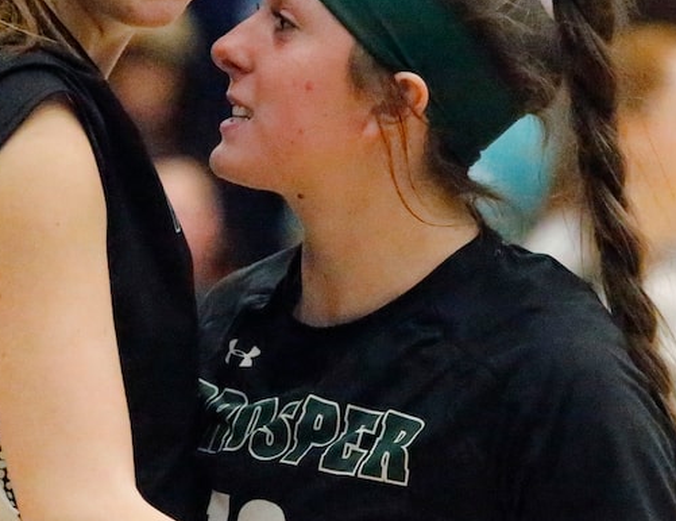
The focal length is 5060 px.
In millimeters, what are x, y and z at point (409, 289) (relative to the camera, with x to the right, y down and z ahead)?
(78, 32, 5533)

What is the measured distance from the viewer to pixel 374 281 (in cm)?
558

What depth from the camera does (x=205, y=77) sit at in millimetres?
15237

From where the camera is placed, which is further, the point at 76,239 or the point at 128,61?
the point at 128,61

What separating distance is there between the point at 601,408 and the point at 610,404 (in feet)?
0.05

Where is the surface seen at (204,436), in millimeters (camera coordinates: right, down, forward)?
(-147, 194, 5569)

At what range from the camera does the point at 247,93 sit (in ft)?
18.6

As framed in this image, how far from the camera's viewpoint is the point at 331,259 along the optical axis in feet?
18.5

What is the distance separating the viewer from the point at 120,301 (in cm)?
490

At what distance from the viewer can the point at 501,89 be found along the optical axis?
558 centimetres

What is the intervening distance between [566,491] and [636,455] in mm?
80

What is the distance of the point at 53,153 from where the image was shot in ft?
15.3

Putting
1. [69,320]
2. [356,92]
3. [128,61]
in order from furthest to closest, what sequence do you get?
[128,61]
[356,92]
[69,320]

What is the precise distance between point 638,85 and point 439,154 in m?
4.05

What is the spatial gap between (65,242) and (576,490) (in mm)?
675

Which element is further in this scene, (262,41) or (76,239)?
(262,41)

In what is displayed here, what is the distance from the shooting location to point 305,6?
18.5ft

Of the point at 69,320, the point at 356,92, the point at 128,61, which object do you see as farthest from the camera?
the point at 128,61

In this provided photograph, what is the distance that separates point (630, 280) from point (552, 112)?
0.23 m

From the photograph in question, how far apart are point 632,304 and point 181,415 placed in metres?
0.65

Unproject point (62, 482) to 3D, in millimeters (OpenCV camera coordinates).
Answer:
(-249, 200, 4567)

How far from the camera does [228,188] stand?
14708mm
